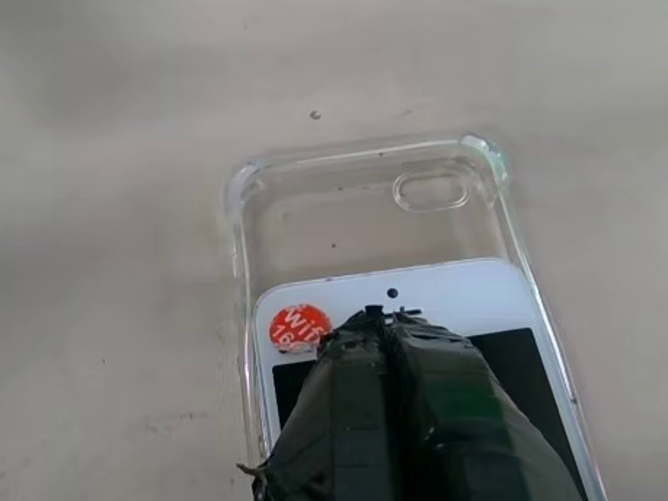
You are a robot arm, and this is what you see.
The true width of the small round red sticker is 1.1 centimeters.
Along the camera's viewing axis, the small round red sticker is 10.1 centimeters out.
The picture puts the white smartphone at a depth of 10.7 centimeters.
